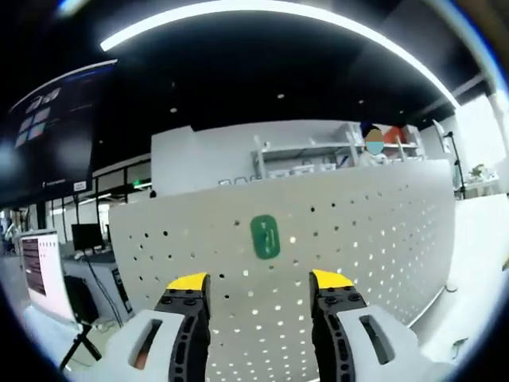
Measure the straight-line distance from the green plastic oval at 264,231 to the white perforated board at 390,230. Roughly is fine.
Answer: About 177 millimeters, straight-line.
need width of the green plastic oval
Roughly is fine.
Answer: About 25 millimeters across.
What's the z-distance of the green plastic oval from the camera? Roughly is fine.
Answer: It's roughly 163 millimeters from the lens.
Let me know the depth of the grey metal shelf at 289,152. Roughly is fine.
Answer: 2365 millimeters or so.
